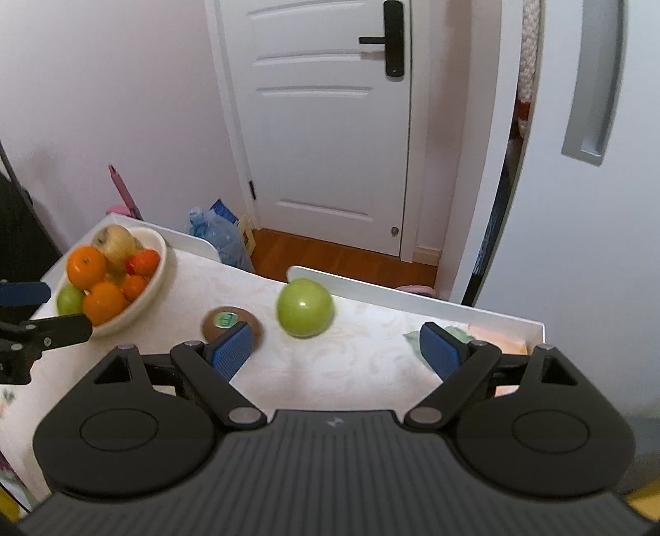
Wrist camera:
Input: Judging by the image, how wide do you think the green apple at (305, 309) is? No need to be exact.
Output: roughly 55 millimeters
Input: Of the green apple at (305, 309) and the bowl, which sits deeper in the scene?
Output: the bowl
